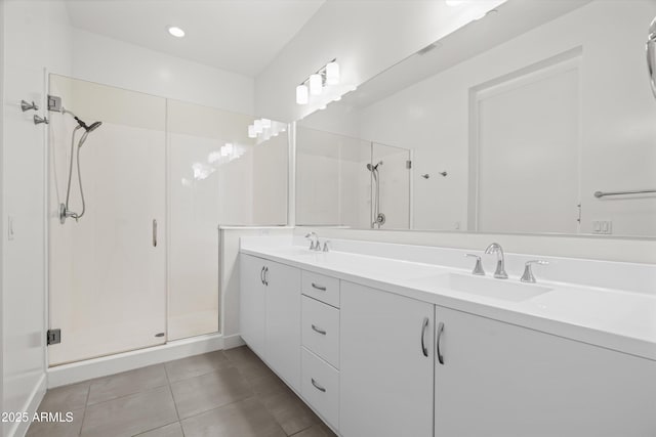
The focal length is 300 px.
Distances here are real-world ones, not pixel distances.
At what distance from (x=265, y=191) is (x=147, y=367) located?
1.68 m

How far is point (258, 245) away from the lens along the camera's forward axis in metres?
2.55

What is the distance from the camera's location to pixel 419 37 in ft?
5.29

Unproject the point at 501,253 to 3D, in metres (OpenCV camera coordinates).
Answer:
(0.67, 0.14, 1.16)

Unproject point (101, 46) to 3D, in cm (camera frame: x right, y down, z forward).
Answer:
(-205, -156, 271)

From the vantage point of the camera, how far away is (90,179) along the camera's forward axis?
7.26 feet

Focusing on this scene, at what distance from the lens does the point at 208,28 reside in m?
2.66

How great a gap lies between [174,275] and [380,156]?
197cm

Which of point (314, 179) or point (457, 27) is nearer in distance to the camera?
point (457, 27)

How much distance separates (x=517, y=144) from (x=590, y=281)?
1.84 feet

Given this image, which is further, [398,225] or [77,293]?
[77,293]

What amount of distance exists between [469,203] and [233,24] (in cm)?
254

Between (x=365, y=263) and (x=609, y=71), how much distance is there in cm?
123

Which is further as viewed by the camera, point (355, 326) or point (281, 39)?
point (281, 39)

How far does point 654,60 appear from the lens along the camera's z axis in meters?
0.78

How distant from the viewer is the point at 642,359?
54 cm

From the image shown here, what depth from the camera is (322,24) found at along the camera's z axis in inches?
94.5

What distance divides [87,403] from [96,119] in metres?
1.98

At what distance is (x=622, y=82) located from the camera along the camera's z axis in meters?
0.94

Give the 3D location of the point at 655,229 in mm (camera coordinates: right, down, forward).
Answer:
(977, 34, 891)

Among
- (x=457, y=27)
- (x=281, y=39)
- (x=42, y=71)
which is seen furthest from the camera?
(x=281, y=39)

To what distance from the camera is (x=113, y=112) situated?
2.39 metres

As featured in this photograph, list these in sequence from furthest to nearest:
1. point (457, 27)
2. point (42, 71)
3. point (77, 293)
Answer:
point (77, 293) → point (42, 71) → point (457, 27)
